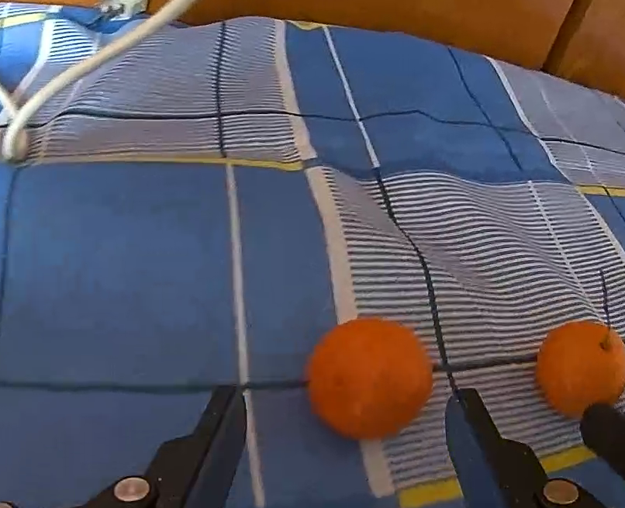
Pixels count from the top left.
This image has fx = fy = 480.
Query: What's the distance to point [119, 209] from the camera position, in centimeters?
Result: The depth is 18.0 cm.
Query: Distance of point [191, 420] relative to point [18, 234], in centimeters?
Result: My estimate is 10.2 cm.
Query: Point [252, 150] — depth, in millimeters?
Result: Somewhere near 229 mm.
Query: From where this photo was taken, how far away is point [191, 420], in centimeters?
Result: Depth: 14.1 cm.
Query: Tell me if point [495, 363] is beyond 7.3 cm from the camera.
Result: yes
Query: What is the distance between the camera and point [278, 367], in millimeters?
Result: I'd estimate 158 mm.
